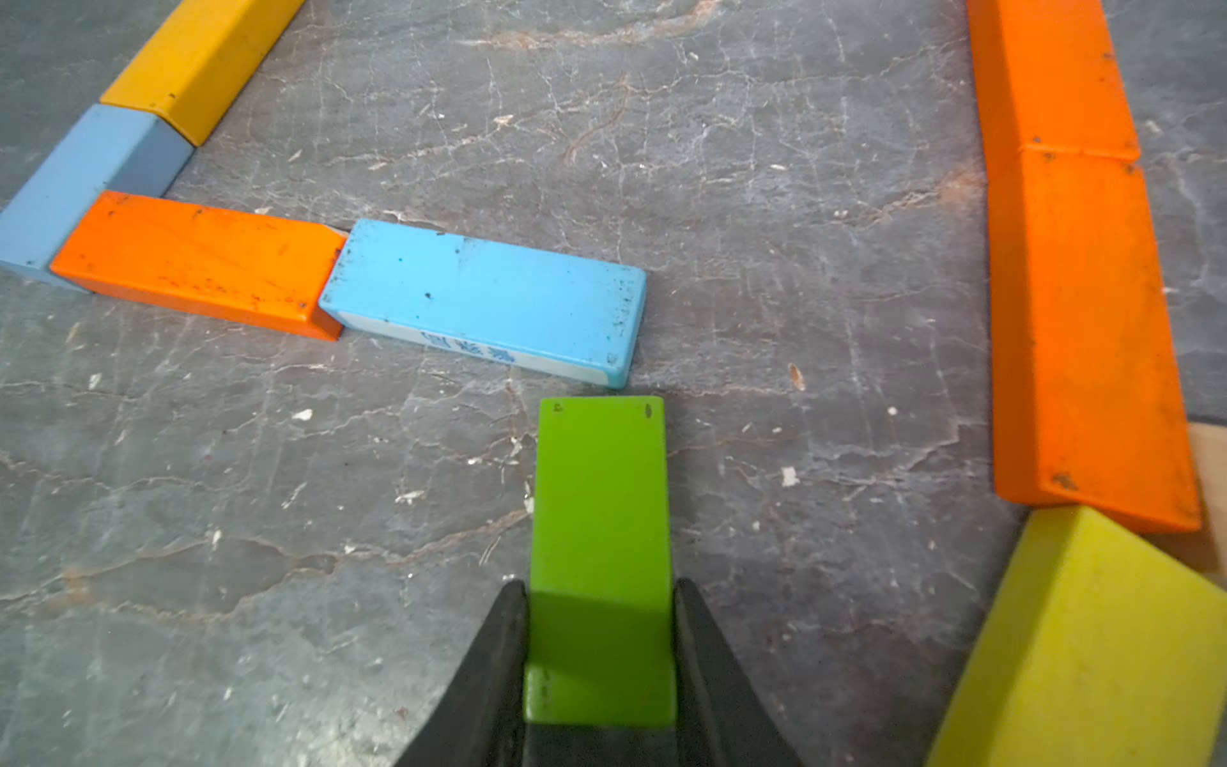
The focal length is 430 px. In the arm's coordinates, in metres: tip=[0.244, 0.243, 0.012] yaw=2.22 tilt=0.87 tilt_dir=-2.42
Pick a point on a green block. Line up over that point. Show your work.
Green block: pixel (601, 505)
Spot straight below the gripper: (606, 617)
Gap right in the image ≈ -0.001 m
Gap up in the image ≈ 0.021 m
Image right, in the arm's axes = (cos(yaw), sin(yaw)) = (cos(2.22), sin(2.22)) = (-0.605, 0.797)
Image up, in the arm's axes = (-sin(yaw), cos(yaw)) = (-0.797, -0.605)
Move = gap right · image right + gap up · image up = -0.001 · (-0.605, 0.797) + 0.021 · (-0.797, -0.605) = (-0.016, -0.014) m
Goal = tip + move = (0.244, 0.243) + (-0.016, -0.014) = (0.228, 0.229) m
Distance to move = √((-0.016)² + (-0.014)²) = 0.021 m
Lined up before the move (within 0.02 m)? 0.021 ≥ 0.02, so no
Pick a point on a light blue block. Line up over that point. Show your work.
Light blue block: pixel (484, 299)
Spot straight below the gripper: (606, 617)
Gap right in the image ≈ -0.033 m
Gap up in the image ≈ 0.071 m
Image right, in the arm's axes = (cos(yaw), sin(yaw)) = (cos(2.22), sin(2.22)) = (-0.605, 0.797)
Image up, in the arm's axes = (-sin(yaw), cos(yaw)) = (-0.797, -0.605)
Move = gap right · image right + gap up · image up = -0.033 · (-0.605, 0.797) + 0.071 · (-0.797, -0.605) = (-0.037, -0.069) m
Goal = tip + move = (0.244, 0.243) + (-0.037, -0.069) = (0.207, 0.174) m
Distance to move = √((-0.037)² + (-0.069)²) = 0.078 m
Lined up before the move (within 0.02 m)? 0.078 ≥ 0.02, so no
